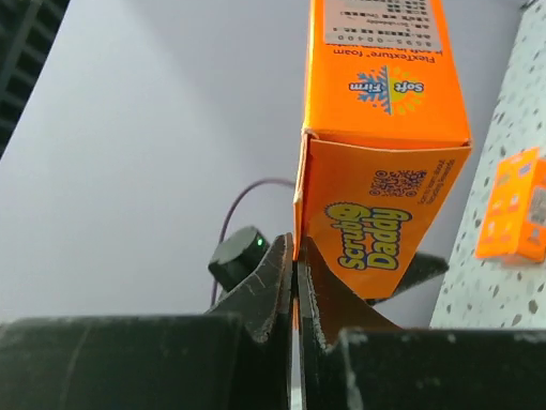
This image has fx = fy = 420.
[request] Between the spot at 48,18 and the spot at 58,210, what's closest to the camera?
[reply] the spot at 58,210
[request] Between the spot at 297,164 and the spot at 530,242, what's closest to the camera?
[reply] the spot at 530,242
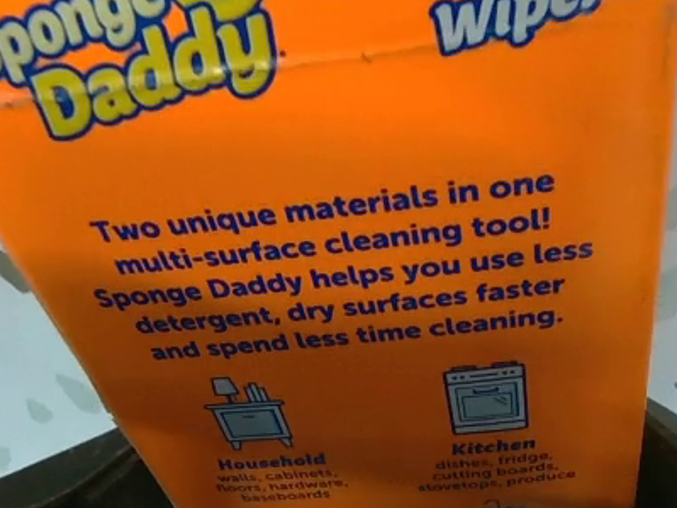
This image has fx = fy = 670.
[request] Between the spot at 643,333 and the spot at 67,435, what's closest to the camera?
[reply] the spot at 643,333
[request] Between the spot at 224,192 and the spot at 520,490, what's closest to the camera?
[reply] the spot at 224,192
